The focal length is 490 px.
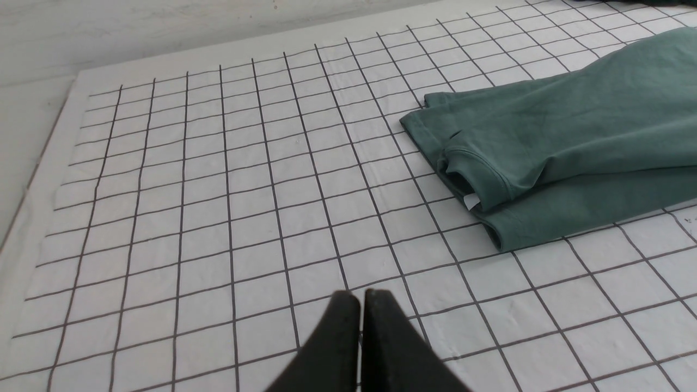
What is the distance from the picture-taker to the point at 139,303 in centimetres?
42.7

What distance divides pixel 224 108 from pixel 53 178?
0.706ft

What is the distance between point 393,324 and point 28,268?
0.494 m

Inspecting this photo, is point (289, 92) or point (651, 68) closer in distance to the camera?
point (651, 68)

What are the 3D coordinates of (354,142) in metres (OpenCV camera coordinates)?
(0.004, -0.068, 0.558)

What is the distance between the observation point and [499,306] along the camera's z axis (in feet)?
1.261

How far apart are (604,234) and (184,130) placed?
48.2 centimetres

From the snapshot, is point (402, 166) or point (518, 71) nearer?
point (402, 166)

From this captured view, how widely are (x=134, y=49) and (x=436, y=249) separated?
2.055 ft

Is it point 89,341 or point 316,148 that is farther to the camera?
point 316,148

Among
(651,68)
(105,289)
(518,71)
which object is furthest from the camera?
(518,71)

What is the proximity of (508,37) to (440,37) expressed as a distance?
0.094m

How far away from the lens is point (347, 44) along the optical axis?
0.733 m

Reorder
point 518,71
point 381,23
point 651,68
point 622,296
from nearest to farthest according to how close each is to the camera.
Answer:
point 622,296
point 651,68
point 518,71
point 381,23

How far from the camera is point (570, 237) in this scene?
425mm

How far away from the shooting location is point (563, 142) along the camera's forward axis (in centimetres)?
45.7

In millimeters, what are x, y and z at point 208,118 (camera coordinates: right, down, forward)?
(-182, -107, 631)

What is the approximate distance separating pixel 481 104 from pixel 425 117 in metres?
0.068

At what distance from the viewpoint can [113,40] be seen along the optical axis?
779 mm

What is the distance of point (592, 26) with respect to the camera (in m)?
0.694

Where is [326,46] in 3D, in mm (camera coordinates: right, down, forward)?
(-36, -235, 741)

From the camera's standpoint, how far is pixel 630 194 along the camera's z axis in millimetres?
425

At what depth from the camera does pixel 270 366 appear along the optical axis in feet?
1.212
